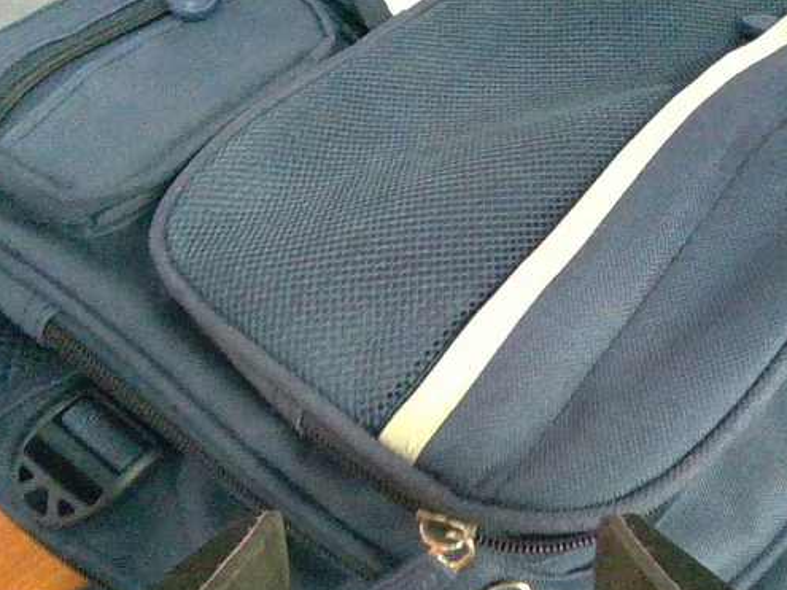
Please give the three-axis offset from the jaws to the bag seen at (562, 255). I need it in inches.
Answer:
You'd move 1.1 inches right, 1.0 inches up and 2.7 inches forward.
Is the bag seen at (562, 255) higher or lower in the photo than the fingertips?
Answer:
The bag seen at (562, 255) is higher in the photo.
